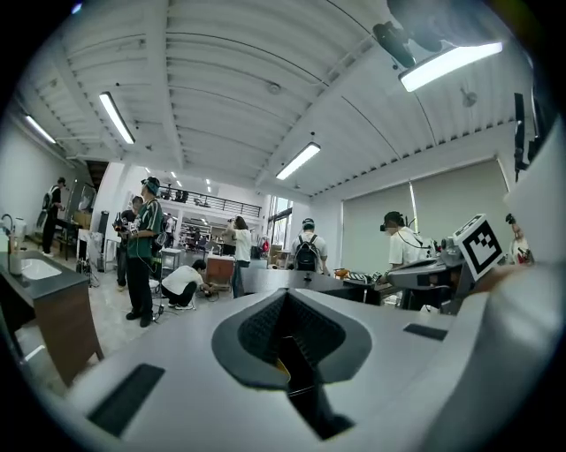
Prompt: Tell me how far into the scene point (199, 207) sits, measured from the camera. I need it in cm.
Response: 409 centimeters.

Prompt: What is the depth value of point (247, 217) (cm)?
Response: 457 centimeters.

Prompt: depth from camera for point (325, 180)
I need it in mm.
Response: 3040 millimeters.

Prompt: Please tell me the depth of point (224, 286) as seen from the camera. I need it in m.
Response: 2.49 meters.

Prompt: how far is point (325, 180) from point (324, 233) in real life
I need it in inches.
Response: 54 inches.

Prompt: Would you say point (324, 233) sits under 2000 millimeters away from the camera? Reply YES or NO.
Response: NO.

